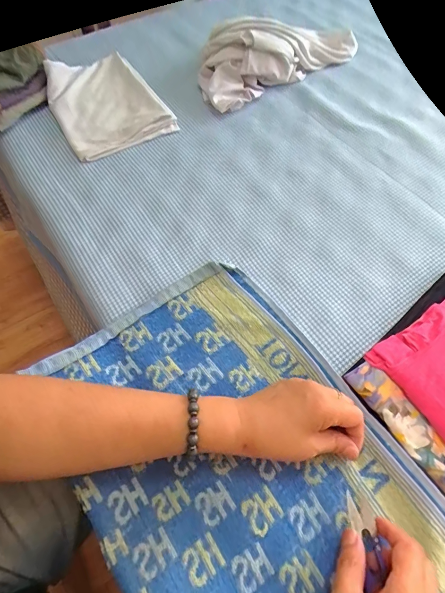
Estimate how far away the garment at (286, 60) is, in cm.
60.8
